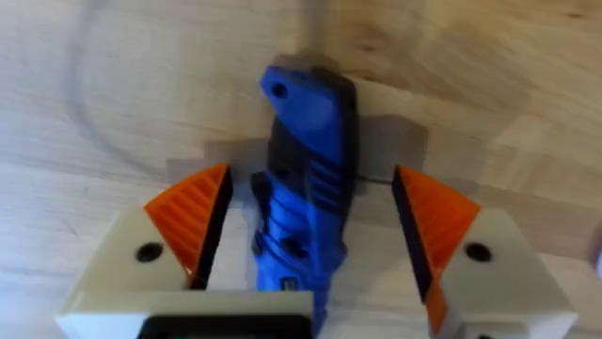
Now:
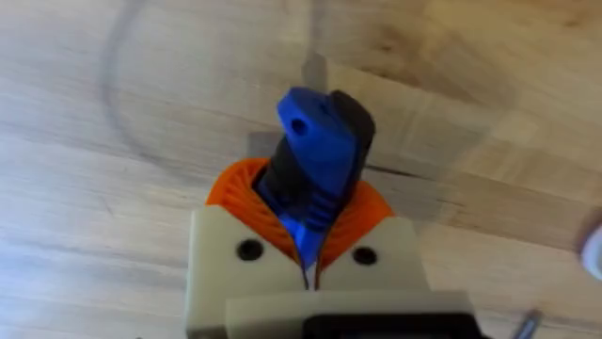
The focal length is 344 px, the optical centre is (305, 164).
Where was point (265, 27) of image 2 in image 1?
[230, 29]
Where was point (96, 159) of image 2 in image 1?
[56, 179]
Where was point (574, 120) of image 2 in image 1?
[586, 120]
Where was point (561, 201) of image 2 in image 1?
[572, 208]
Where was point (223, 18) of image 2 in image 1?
[181, 20]
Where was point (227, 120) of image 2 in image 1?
[196, 132]
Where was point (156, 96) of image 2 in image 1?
[115, 109]
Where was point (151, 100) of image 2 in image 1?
[110, 113]
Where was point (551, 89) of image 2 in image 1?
[560, 88]
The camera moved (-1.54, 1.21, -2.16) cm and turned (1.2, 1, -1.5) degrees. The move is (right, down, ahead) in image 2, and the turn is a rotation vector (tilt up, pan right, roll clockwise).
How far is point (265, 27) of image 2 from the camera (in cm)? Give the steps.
Same point in image 1: (230, 29)
Lens distortion: small
Corrected for the turn = (230, 29) rotated by (-1.2, -1, 1.5) degrees = (228, 35)
Shift in x = 228 - 265 = -37 px
Pixels from centre = 228 - 305 = -77 px
Depth = (focal length · move right - pixels from centre · move ahead) / shift = (344 · (-1.54) - (-77) · (-2.16)) / (-37) = (-529.76 - 166.32) / (-37) = -696.08 / (-37) = 18.8 cm
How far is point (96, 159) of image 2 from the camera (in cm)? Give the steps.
Same point in image 1: (56, 179)
Lens distortion: small
Corrected for the turn = (56, 179) rotated by (-1.2, -1, 1.5) degrees = (46, 180)
Shift in x = 46 - 96 = -50 px
Pixels from centre = 46 - 305 = -259 px
Depth = (focal length · move right - pixels from centre · move ahead) / shift = (344 · (-1.54) - (-259) · (-2.16)) / (-50) = (-529.76 - 559.44) / (-50) = -1089.2 / (-50) = 21.8 cm
